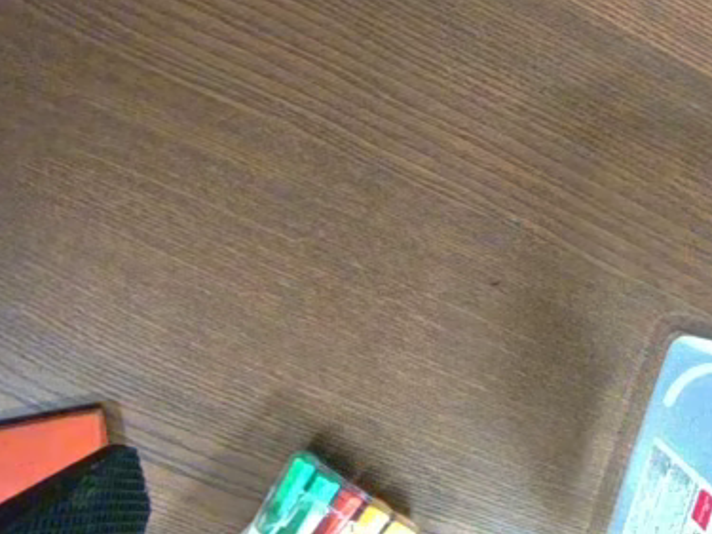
### From this vantage point, how far off is the spot at pixel (259, 19), in m? Round it.
0.28 metres

### Measure how far the spot at pixel (266, 152) and the spot at pixel (46, 523) are from each other. [m] Round it.
0.22 metres

### What's the length of the vector from the spot at pixel (308, 185) to the spot at pixel (707, 352), in m? Round it.
0.21 metres

### Depth estimate for the spot at pixel (46, 523), please. [m] Round it.
0.08 metres

### Find the depth of the spot at pixel (707, 352). [m] Round it.
0.28 metres

### Distance between the spot at pixel (633, 162) and the spot at pixel (693, 420) please
[m] Round it.
0.13 metres

### Along the viewing direction, how far away is the spot at pixel (266, 152), in m? Round it.
0.28 metres

